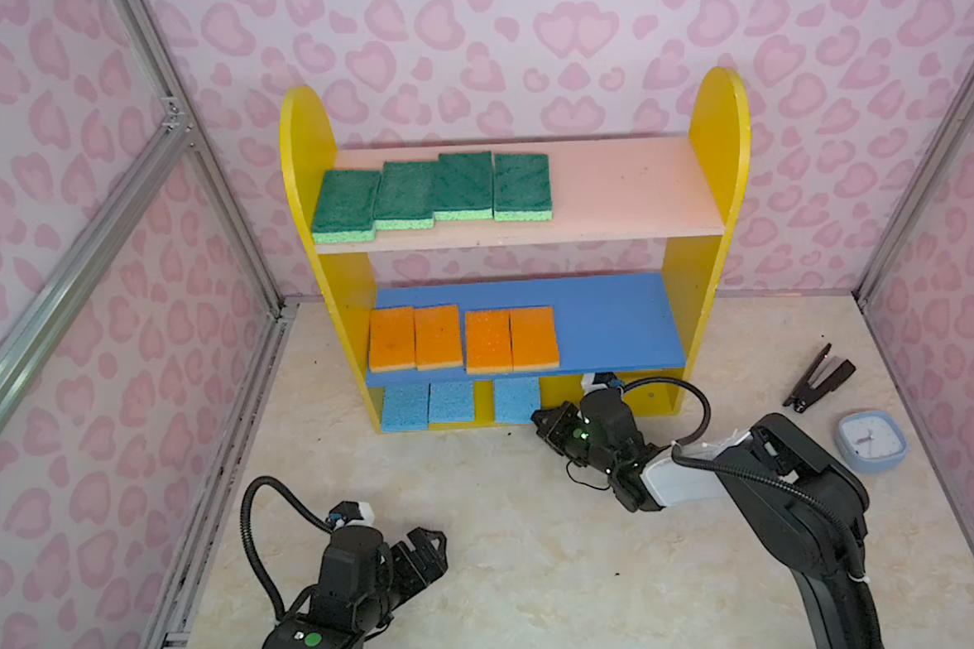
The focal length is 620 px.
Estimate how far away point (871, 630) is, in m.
0.602
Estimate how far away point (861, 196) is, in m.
1.097
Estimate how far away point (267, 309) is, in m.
1.250
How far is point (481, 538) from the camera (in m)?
0.923
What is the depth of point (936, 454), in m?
1.060
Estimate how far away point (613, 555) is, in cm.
90.2
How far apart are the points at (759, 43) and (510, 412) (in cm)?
66.6
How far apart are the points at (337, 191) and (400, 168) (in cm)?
8.6
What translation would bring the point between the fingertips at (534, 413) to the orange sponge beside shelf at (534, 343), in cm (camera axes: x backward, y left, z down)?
5.1, 0.0, -11.4
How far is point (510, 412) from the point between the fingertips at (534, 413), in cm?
4.1
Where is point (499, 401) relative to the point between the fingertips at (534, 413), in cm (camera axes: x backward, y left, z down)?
0.6, 5.7, -2.1
